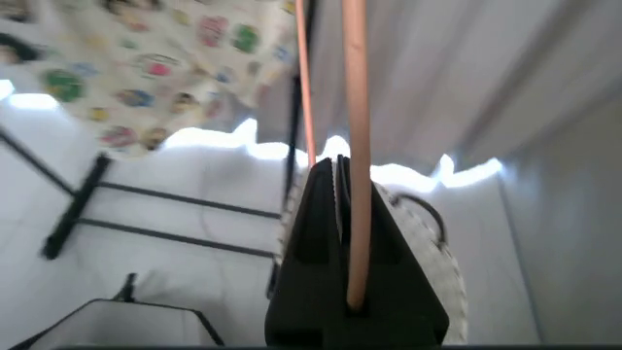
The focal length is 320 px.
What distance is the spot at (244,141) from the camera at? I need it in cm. About 125.4 centimeters
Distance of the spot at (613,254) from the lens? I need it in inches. About 32.5 inches
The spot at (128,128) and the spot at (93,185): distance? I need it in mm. About 745 millimeters
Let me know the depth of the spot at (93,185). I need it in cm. About 110.2 centimeters
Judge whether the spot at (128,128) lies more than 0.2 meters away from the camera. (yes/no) Yes
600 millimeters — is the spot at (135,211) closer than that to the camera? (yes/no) No
